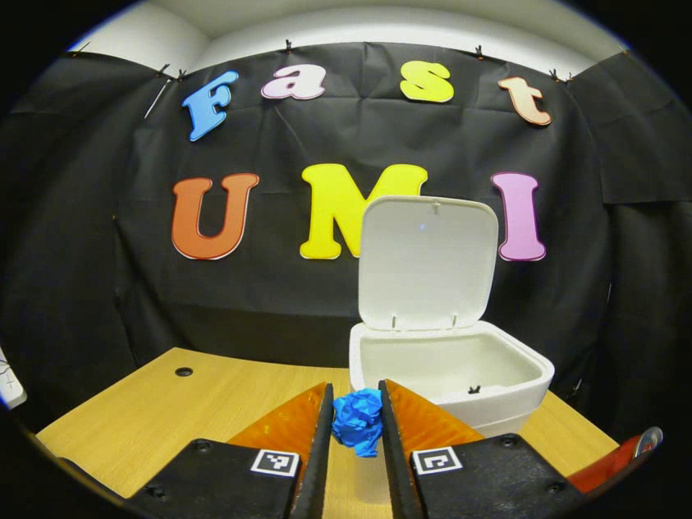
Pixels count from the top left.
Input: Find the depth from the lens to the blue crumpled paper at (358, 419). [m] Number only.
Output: 0.111
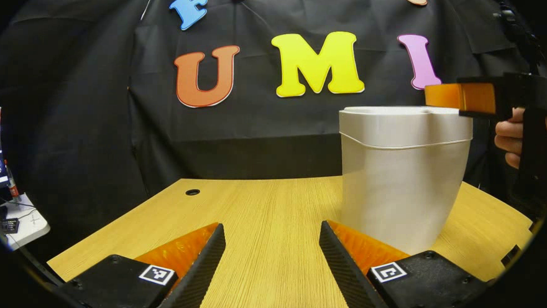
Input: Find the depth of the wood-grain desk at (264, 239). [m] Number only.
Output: 0.401
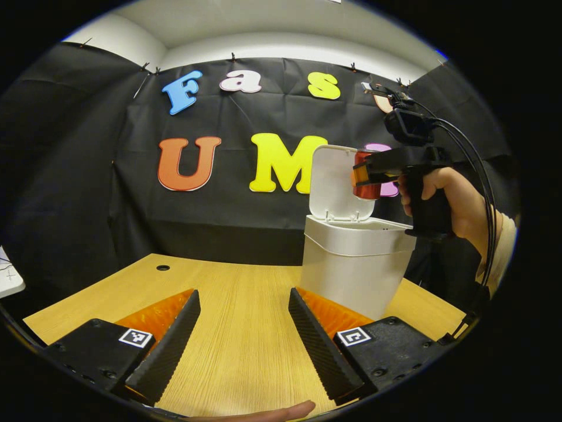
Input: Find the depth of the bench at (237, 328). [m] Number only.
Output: 0.344
